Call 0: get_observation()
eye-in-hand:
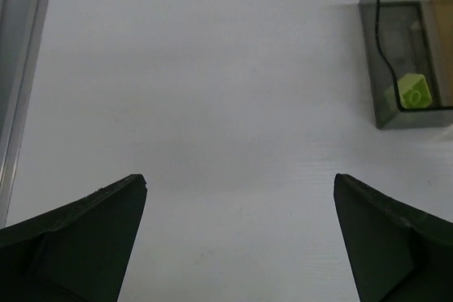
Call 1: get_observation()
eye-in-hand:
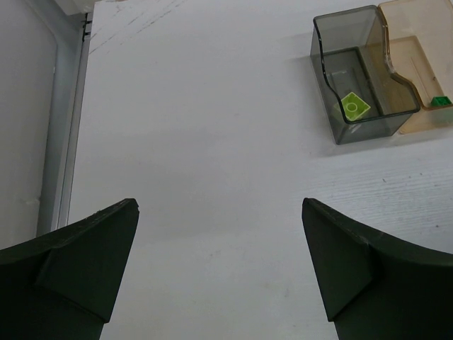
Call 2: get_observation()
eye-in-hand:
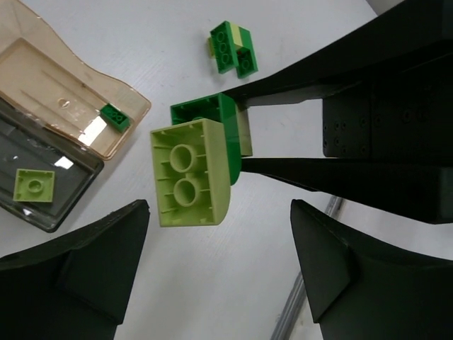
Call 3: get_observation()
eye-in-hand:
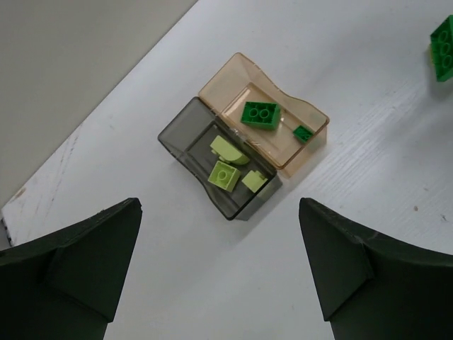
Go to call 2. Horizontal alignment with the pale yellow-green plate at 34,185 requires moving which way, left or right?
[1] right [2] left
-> 2
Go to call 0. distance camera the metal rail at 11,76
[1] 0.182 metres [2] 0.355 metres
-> 2
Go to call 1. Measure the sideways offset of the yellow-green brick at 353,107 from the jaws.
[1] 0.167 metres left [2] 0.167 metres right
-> 2
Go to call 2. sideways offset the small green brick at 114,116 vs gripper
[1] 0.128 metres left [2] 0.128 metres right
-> 1
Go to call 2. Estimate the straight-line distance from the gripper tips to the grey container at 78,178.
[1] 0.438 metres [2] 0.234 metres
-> 2
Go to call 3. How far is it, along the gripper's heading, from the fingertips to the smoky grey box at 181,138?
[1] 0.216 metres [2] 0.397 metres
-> 1
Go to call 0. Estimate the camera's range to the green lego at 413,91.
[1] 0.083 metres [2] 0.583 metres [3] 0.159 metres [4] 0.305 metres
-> 4
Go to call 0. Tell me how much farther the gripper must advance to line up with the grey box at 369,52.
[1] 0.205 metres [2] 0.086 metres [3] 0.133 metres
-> 1
